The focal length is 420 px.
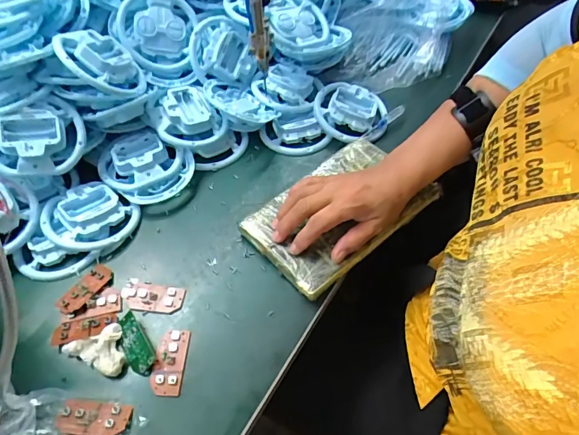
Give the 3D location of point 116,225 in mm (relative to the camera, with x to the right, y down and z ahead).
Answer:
(-203, 9, 490)

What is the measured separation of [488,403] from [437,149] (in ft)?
0.909

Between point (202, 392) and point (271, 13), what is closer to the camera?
point (202, 392)

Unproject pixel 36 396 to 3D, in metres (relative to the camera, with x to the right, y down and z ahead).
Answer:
(-0.220, 0.155, 0.363)

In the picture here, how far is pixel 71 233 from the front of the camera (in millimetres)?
463

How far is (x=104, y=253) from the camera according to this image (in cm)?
47.3

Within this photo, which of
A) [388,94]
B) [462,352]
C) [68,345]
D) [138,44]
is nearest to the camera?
[462,352]

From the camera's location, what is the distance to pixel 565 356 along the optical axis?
0.641 feet

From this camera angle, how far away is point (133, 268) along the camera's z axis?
0.462 metres

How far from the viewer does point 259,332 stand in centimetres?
42.0

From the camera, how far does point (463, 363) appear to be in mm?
256

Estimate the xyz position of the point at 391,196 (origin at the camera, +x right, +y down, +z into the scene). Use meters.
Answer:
(0.105, -0.022, 0.429)

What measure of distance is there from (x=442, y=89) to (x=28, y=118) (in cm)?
56.0

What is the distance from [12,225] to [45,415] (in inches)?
8.08

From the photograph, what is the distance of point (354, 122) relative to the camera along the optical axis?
1.839 feet

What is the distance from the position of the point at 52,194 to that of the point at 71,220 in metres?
0.072

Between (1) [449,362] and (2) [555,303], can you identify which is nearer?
(2) [555,303]

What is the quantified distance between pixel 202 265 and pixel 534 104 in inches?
13.49

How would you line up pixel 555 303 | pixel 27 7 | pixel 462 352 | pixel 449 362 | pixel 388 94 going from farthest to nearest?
pixel 388 94
pixel 27 7
pixel 449 362
pixel 462 352
pixel 555 303

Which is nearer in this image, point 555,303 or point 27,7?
point 555,303

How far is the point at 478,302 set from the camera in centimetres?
25.1

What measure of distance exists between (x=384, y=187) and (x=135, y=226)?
0.289m

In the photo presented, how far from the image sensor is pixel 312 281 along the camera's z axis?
1.383 feet
